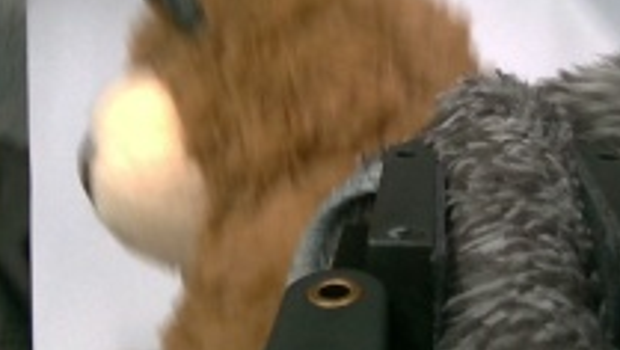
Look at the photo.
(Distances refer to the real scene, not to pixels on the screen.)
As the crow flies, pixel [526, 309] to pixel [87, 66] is 30 cm.
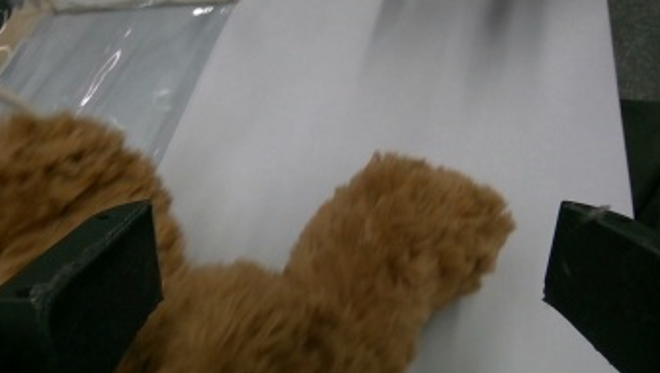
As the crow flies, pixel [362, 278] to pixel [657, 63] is 129 cm.
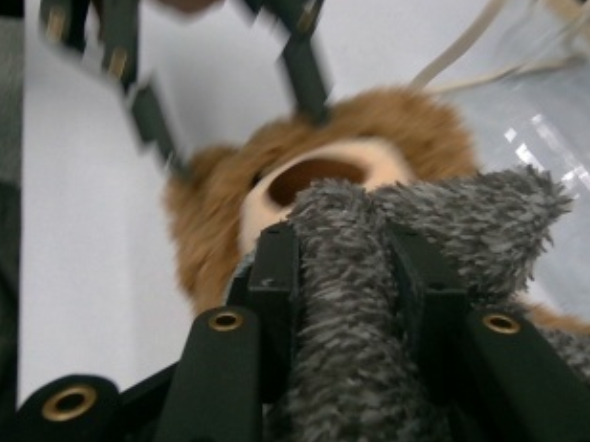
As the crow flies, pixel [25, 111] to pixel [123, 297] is 16 cm.
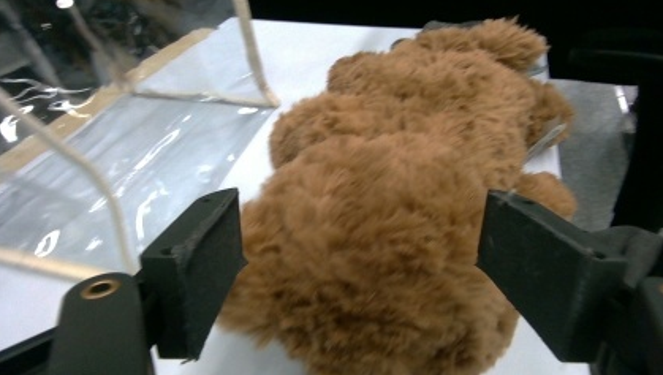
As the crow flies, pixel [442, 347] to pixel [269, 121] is 31 cm.
